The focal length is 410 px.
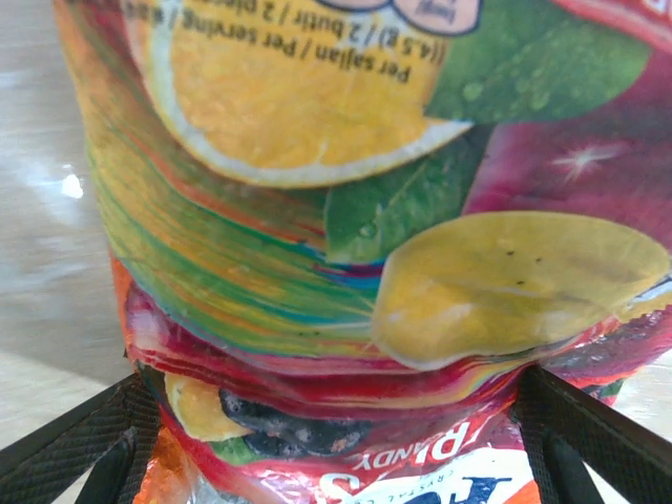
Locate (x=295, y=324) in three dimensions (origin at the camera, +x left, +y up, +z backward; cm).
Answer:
(0.6, -1.2, -6.5)

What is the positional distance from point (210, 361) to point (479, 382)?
0.052 meters

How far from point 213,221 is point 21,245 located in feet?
0.155

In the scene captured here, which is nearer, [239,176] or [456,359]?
[239,176]

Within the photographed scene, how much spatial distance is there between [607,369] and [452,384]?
0.051m

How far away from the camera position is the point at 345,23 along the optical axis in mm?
45

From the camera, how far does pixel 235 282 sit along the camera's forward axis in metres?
0.061

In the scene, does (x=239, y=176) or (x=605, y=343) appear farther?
(x=605, y=343)

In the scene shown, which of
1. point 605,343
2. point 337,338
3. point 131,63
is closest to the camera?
point 131,63

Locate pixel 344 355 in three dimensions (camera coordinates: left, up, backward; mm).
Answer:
(-2, -18, -70)

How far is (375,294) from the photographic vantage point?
6.3 centimetres

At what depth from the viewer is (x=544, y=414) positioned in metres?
0.083

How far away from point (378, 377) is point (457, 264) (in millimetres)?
27

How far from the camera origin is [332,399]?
0.077m

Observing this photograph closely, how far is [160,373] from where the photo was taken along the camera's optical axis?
78 mm

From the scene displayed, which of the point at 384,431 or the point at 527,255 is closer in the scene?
the point at 527,255

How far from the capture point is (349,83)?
4.8cm

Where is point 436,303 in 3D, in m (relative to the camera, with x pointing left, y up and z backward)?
(-0.017, -0.009, -0.066)

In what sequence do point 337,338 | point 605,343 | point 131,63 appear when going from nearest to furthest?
point 131,63
point 337,338
point 605,343

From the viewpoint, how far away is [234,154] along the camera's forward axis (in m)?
0.051

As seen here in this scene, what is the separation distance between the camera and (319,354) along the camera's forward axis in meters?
0.069

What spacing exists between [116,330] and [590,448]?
0.095 metres

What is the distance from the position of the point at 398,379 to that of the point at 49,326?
2.89 inches
